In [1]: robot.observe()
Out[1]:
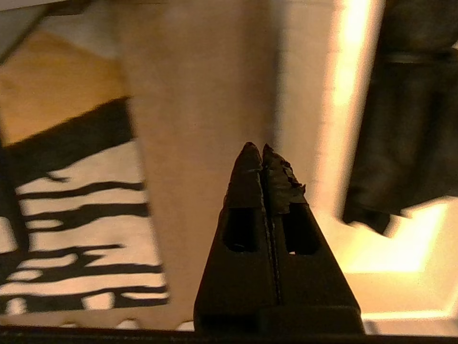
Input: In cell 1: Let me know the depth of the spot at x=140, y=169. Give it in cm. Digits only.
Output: 64.7
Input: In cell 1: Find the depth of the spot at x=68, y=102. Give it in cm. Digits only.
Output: 56.9
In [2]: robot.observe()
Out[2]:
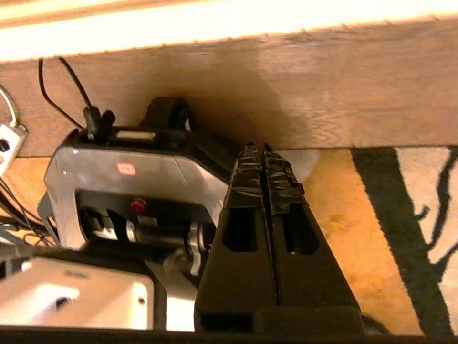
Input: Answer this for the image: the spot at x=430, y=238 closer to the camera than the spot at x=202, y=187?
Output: nope
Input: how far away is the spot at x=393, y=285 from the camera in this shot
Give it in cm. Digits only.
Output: 86.5
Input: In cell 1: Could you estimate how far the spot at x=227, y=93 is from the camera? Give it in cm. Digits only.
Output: 58.3
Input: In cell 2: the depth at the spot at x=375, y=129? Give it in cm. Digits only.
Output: 61.6
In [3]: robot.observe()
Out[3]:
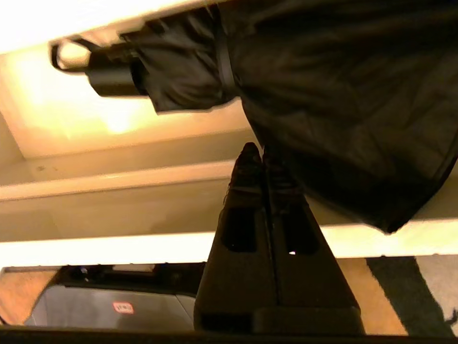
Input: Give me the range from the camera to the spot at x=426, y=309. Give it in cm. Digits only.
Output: 63.0
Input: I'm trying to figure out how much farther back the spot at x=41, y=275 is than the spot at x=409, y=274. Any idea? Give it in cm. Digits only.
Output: 21.9
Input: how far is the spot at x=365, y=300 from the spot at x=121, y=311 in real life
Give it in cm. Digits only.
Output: 49.7
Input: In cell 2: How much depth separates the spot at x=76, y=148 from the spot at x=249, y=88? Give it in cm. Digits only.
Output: 12.2
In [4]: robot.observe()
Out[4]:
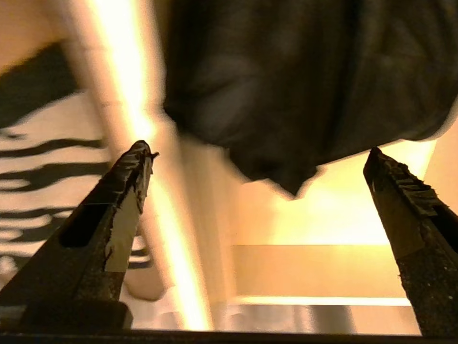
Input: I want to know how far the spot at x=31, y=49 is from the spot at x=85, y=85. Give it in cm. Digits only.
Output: 9.5
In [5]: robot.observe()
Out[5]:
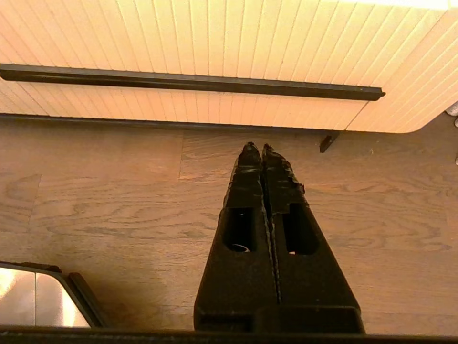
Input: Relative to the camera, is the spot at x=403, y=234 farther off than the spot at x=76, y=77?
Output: yep
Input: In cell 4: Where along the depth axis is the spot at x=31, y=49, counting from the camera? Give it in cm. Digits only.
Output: 50.7
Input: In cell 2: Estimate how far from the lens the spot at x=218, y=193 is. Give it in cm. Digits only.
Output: 48.7
